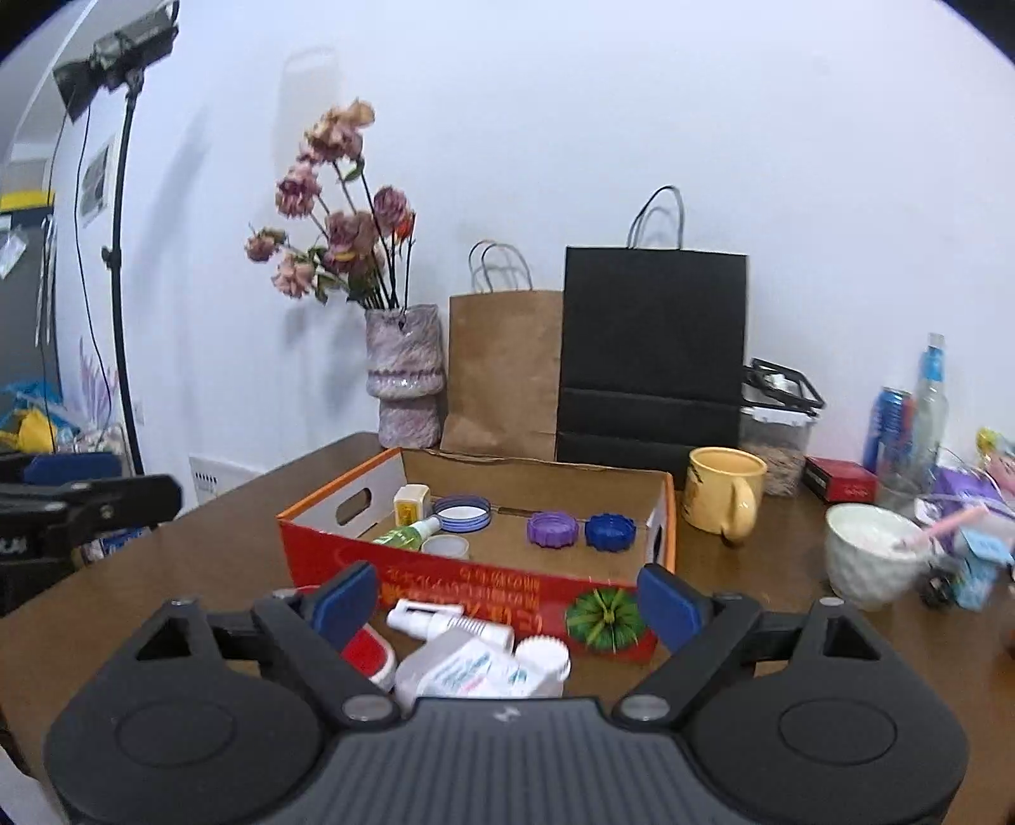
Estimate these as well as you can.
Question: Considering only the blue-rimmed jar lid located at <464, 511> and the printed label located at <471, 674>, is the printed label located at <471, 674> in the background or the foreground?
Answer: The foreground

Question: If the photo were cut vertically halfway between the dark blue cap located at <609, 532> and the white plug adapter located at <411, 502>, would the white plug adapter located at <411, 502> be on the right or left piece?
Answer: Left

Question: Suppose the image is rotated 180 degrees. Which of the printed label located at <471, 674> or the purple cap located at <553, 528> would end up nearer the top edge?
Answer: The printed label

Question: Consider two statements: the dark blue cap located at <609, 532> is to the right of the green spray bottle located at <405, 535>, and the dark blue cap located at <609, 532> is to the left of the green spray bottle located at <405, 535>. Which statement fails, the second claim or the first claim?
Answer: The second claim

